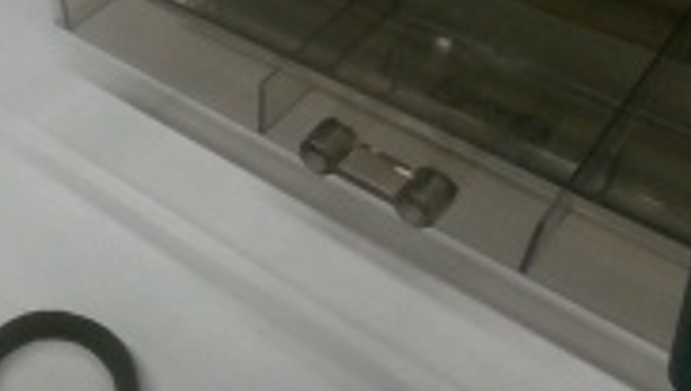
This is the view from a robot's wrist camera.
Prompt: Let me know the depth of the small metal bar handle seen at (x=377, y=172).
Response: 0.193 m

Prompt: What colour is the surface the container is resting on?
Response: White

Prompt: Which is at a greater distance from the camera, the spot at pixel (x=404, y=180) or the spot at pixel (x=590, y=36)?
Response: the spot at pixel (x=590, y=36)

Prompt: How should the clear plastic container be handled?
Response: Grip it gently and keep it level, since thin clear plastic can crack and anything inside could shift.

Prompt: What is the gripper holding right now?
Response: Nothing that can be seen

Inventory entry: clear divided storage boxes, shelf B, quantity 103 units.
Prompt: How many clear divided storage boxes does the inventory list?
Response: 103 units

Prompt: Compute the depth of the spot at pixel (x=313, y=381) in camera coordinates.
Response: 0.205 m

